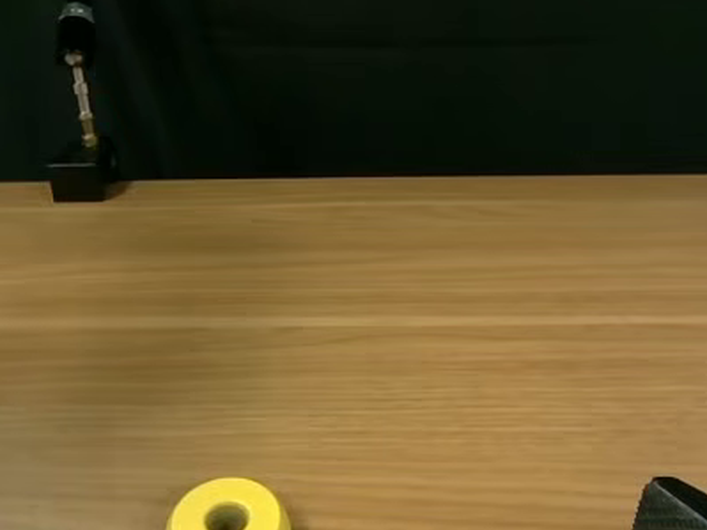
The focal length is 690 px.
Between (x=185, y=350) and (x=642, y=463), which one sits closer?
(x=642, y=463)

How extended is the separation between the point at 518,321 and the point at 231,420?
0.185 m

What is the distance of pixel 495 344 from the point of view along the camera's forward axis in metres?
0.404

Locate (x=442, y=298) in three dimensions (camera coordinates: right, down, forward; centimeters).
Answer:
(5.6, 2.2, 44.7)

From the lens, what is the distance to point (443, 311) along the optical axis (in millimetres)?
436

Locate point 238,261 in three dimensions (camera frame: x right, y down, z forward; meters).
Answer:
(-0.082, -0.003, 0.488)

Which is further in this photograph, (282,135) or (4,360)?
(282,135)

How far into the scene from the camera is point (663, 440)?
339mm

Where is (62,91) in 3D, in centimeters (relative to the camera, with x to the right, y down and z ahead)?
(-30.2, -18.1, 69.4)

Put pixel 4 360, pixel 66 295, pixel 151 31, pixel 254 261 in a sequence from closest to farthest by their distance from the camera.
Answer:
pixel 4 360, pixel 66 295, pixel 254 261, pixel 151 31

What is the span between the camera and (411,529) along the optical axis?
11.39 inches

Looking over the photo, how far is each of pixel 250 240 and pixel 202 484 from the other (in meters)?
0.262

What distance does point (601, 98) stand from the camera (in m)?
0.706

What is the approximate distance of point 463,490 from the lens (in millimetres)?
308

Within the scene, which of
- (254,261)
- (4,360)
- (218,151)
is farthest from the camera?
(218,151)

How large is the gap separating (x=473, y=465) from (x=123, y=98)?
56.1 cm

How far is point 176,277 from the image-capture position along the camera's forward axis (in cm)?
47.0

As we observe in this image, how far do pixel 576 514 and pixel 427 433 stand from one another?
2.97 inches

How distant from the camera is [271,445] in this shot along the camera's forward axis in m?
0.330

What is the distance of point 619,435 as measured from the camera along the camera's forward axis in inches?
13.40

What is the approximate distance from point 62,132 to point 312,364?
0.481 metres

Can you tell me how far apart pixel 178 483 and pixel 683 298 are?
1.082ft

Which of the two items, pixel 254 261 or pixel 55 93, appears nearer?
pixel 254 261
